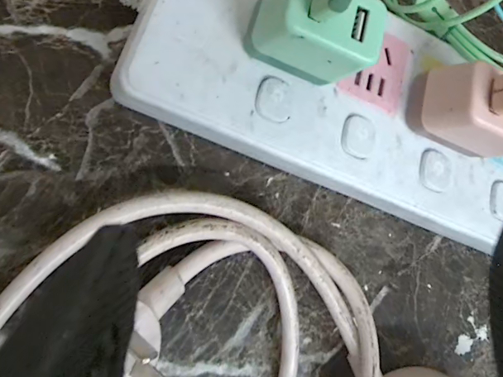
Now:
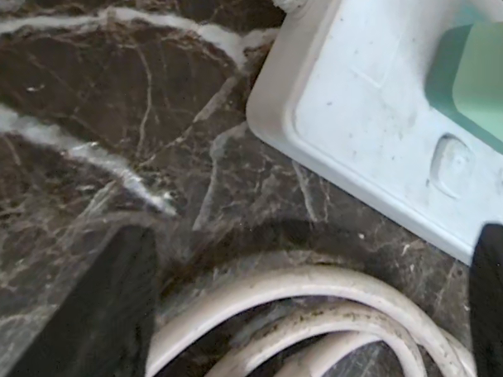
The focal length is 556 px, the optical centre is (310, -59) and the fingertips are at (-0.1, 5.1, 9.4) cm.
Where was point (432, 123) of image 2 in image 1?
[253, 69]
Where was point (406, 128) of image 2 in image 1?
[228, 74]
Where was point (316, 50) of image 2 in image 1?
[143, 26]
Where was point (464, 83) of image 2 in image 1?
[261, 30]
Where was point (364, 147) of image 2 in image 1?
[190, 91]
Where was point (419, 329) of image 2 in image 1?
[271, 232]
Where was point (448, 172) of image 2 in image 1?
[269, 102]
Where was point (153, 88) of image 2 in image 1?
[33, 80]
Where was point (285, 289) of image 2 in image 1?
[146, 210]
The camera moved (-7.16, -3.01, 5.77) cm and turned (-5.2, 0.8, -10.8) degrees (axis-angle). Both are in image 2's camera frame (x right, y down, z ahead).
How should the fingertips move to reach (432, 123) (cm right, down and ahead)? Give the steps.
Match in image 1: (253, 69)
Lens distortion: small
Without the rotation = (253, 69) rotated by (5.2, -0.8, 10.8) degrees = (228, 4)
Parallax in x = 228 - 432 = -204 px
Pixels from centre = 228 - 310 = -82 px
Depth = (focal length * move right - pixels from centre * move ahead) / parallax = (556 * (-7.16) - (-82) * 5.77) / (-204) = (-3980.96 - (-473.14)) / (-204) = -3507.82 / (-204) = 17.2 cm
Right of the camera ~ 3.8 cm
Down from the camera ~ 5.3 cm
From the fingertips = (right, down, depth) - fingertips = (3.8, 5.3, 17.2) - (-0.1, 5.1, 9.4) = (3.9, 0.2, 7.8) cm
If I closed now, would that point be between the fingertips? no
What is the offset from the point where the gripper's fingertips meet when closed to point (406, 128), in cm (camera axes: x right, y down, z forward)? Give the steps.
Match in image 1: (228, 74)
Lens distortion: small
Without the rotation = (228, 74) rotated by (5.2, -0.8, 10.8) degrees = (203, 4)
Parallax in x = 203 - 406 = -203 px
Pixels from centre = 203 - 310 = -107 px
Depth = (focal length * move right - pixels from centre * move ahead) / parallax = (556 * (-7.16) - (-107) * 5.77) / (-203) = (-3980.96 - (-617.39)) / (-203) = -3363.57 / (-203) = 16.6 cm
Right of the camera ~ 2.9 cm
Down from the camera ~ 5.2 cm
From the fingertips = (right, down, depth) - fingertips = (2.9, 5.2, 16.6) - (-0.1, 5.1, 9.4) = (3.0, 0.1, 7.2) cm
If I closed now, would that point be between the fingertips? no
